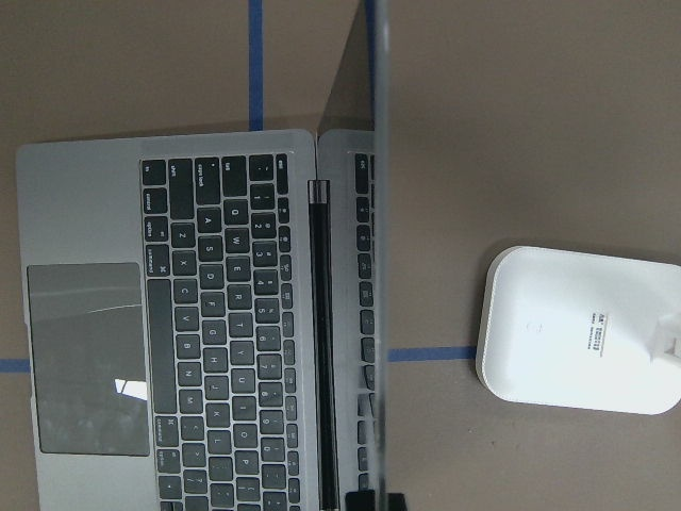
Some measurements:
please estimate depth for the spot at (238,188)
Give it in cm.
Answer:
Approximately 35.5 cm.
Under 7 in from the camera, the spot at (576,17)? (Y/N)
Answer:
N
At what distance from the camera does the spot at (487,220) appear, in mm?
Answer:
Close to 379 mm.
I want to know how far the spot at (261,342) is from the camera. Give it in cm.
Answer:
Maybe 36.2 cm.
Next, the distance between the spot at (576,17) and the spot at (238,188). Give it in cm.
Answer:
28.9 cm
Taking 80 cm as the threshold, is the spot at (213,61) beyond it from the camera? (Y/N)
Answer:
N
